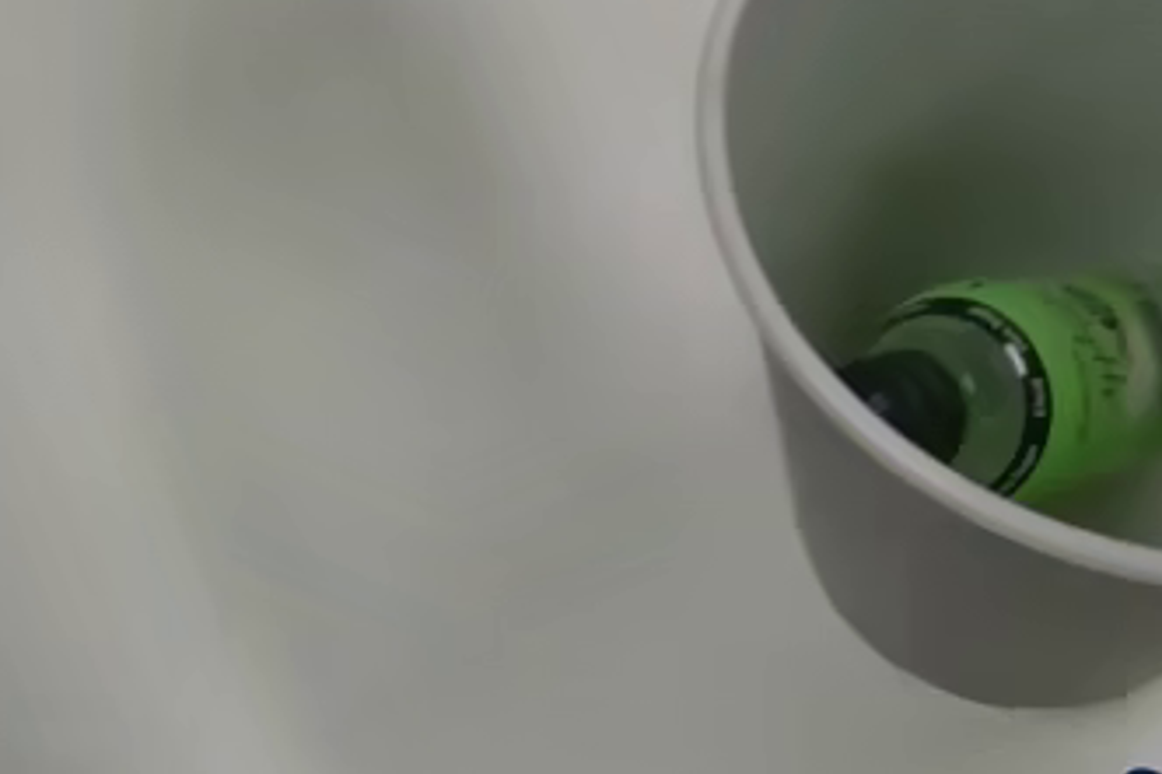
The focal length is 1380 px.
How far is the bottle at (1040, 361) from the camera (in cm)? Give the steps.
Actual span ≈ 5.8 cm
Opposite edges: (1039, 280), (1043, 494)
Span in pixels = √((1043 − 1039)² + (494 − 280)²) = 214 px
Depth = focal length × actual span / span in pixels = 1380 × 5.8 / 214 = 37.4 cm
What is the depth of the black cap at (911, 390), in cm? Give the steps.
Actual span ≈ 2.9 cm
Opposite edges: (875, 354), (962, 440)
Span in pixels = √((962 − 875)² + (440 − 354)²) = 122 px
Depth = focal length × actual span / span in pixels = 1380 × 2.9 / 122 = 32.8 cm
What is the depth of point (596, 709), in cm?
47.9
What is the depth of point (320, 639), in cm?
49.9
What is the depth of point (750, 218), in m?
0.33
